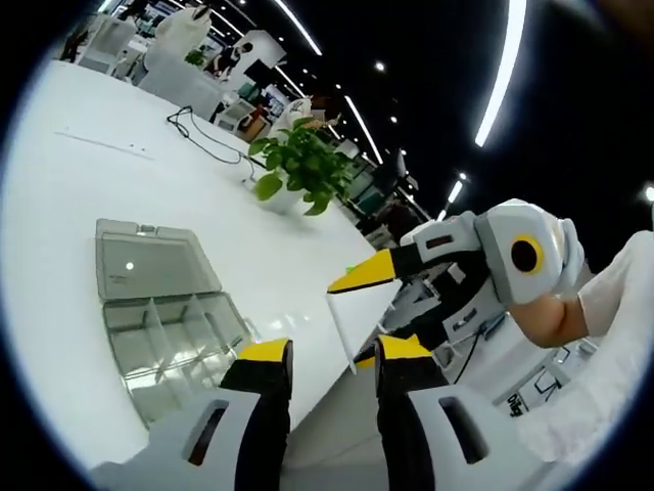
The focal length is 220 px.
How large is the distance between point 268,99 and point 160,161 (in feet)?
16.636

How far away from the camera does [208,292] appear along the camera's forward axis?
215 millimetres

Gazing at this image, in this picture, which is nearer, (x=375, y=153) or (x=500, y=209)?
(x=500, y=209)

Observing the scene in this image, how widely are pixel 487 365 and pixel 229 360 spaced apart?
242.4 cm

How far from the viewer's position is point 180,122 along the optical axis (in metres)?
0.560

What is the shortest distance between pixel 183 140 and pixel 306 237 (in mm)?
539

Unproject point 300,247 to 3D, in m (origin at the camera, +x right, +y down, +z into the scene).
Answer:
(-0.094, 0.008, 0.649)

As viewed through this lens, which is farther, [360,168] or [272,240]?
[360,168]

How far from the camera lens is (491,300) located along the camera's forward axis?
13.3 cm

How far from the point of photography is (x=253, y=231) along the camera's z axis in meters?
0.489

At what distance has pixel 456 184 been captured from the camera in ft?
13.288

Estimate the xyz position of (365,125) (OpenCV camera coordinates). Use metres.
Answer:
(0.850, -3.022, 4.826)

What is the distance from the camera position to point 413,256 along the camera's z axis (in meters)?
0.142

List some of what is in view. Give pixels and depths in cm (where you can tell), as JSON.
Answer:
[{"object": "clear divider", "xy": [360, 322]}, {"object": "box", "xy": [175, 339], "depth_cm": 17.3}]

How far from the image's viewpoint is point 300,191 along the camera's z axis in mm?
690

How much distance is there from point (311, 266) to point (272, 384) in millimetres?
536

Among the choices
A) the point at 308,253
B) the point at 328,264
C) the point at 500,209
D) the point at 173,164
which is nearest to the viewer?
the point at 500,209

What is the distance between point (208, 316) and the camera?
23.3 centimetres
